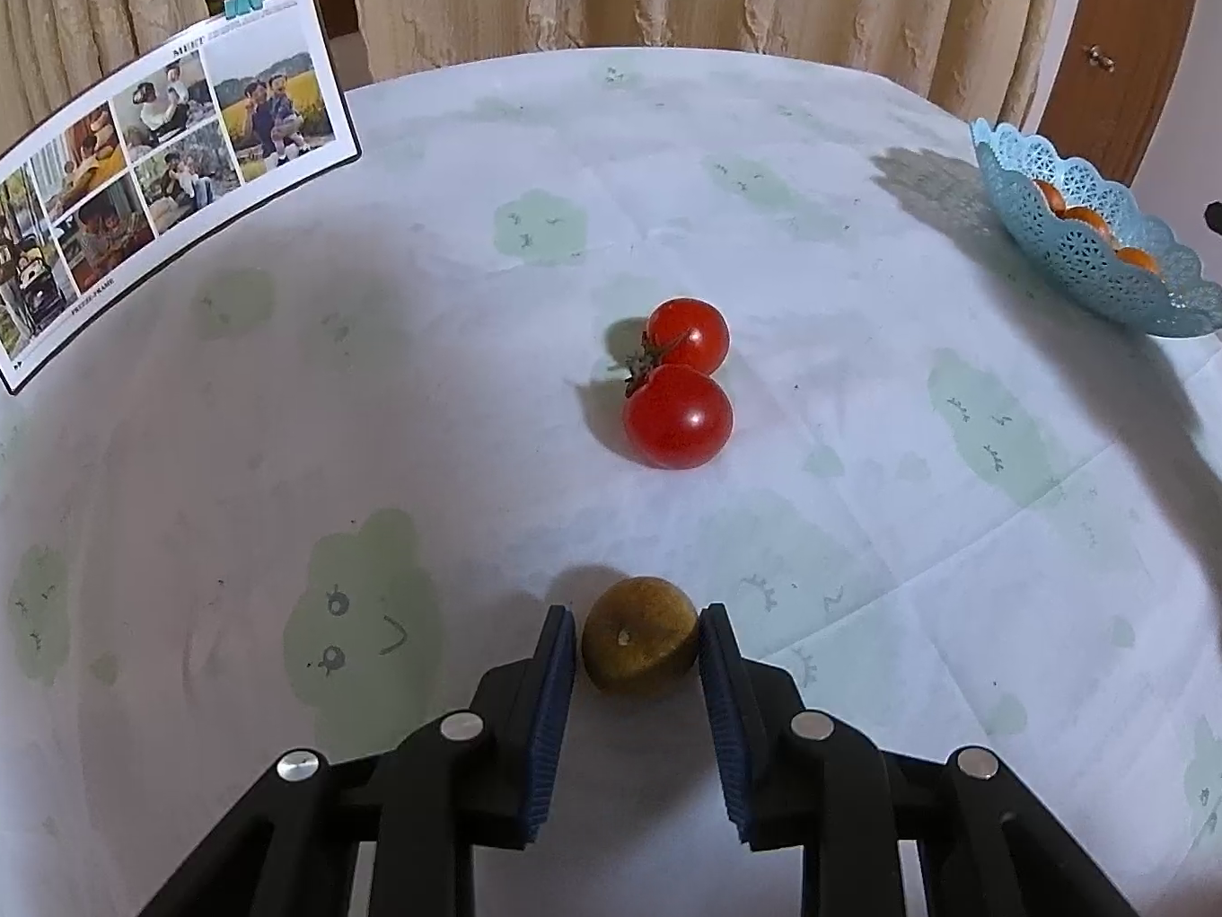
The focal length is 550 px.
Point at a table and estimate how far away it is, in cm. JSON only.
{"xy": [911, 516], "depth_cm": 14.9}
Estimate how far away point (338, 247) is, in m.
0.220
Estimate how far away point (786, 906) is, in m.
0.091
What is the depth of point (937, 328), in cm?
20.0
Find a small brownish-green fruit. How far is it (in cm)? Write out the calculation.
Location: (639, 635)
Edge pixels: (581, 634), (696, 634)
Span in pixels = 696 - 581 = 115 px
Real span ≈ 2.4 cm
Depth = focal length × real span / span in pixels = 550 × 2.4 / 115 = 11.5 cm
